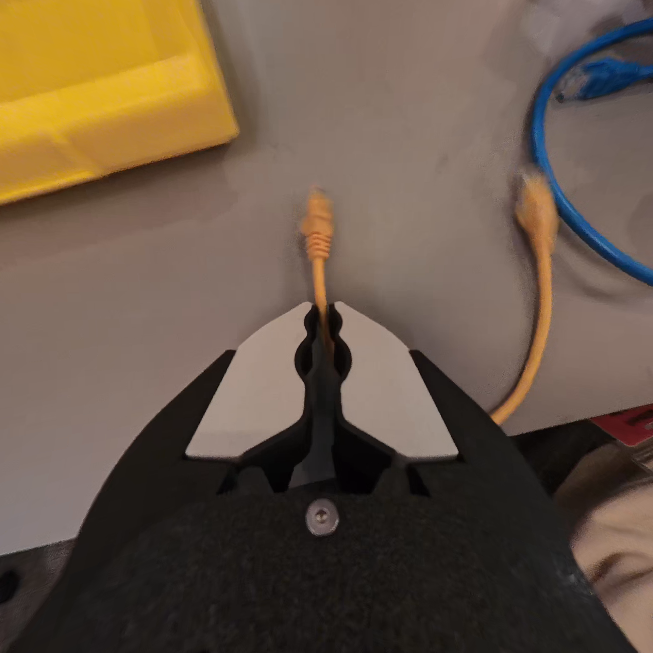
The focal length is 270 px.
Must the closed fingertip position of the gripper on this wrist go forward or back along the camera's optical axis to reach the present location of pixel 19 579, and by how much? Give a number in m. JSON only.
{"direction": "forward", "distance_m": 0.617}

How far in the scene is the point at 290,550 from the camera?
1.77 inches

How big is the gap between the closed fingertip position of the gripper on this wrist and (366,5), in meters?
0.18

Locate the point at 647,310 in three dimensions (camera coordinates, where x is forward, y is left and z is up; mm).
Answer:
(153, -180, 9)

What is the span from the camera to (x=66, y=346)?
0.481ft

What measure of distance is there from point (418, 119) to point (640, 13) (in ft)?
0.50

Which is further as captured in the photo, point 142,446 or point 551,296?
point 551,296

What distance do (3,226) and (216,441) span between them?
18.9 cm

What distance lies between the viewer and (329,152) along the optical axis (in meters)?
0.16

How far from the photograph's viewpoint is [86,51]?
0.15 meters

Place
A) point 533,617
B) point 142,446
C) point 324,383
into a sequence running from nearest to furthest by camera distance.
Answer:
point 533,617 → point 142,446 → point 324,383

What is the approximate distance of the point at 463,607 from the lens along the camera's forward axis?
0.04m

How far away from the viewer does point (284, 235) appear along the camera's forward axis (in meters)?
0.15

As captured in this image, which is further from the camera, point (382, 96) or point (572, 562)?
point (382, 96)

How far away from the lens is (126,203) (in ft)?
0.50

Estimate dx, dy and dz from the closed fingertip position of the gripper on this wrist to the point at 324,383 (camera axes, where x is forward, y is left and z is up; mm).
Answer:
(5, -1, -41)

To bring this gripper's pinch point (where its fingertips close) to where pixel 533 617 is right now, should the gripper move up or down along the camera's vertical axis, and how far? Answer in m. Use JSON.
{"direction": "down", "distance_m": 0.051}

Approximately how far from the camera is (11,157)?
105 mm

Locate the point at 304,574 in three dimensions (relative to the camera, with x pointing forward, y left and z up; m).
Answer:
(0.042, 0.003, -0.038)

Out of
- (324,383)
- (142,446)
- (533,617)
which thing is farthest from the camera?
(324,383)

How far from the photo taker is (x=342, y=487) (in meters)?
0.15

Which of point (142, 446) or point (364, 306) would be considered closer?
point (142, 446)

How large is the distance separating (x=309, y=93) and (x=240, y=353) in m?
0.16

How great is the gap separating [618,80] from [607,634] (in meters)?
0.24

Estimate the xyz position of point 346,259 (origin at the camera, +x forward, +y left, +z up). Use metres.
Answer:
(0.152, -0.011, 0.037)

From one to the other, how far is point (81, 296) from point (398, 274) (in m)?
0.17

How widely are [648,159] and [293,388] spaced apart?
0.788 ft
